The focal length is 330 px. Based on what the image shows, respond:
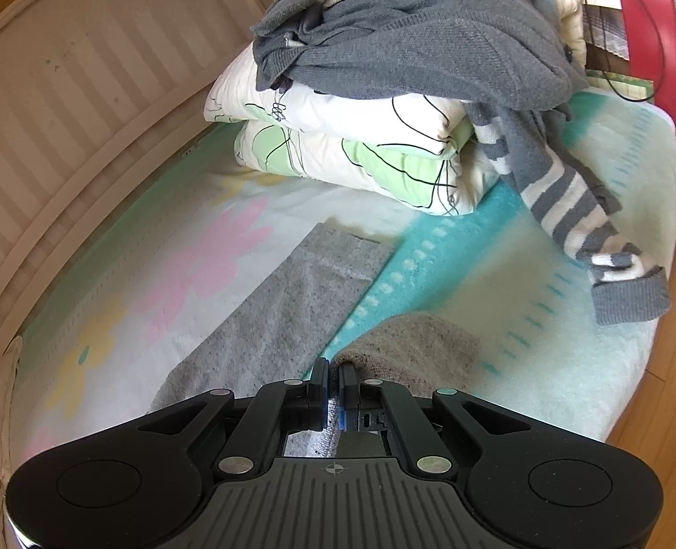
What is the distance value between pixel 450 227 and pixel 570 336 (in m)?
0.169

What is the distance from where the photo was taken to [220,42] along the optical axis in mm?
988

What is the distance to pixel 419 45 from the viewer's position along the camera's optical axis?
196mm

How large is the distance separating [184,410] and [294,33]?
1.042ft

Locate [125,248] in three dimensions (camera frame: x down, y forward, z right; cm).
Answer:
(-7.5, 77.4, -56.5)

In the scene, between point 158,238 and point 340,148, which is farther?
point 158,238

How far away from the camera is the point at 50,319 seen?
2.545 feet

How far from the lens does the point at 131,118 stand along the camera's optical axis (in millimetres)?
918

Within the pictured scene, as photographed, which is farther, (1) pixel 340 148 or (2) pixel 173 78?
(2) pixel 173 78

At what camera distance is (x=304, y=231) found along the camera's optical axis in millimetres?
449

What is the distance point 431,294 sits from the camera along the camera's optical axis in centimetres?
30.0

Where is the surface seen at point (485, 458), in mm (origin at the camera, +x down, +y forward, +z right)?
(36, 55, 29)

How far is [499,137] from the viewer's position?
0.857 ft

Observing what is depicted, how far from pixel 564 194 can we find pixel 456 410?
291mm

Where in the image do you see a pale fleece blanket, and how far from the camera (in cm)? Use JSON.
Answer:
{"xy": [563, 358], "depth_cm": 21.2}

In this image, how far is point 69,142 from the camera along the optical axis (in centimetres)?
80.2

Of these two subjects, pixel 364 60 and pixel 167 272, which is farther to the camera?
pixel 167 272

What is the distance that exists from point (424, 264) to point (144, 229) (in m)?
0.770
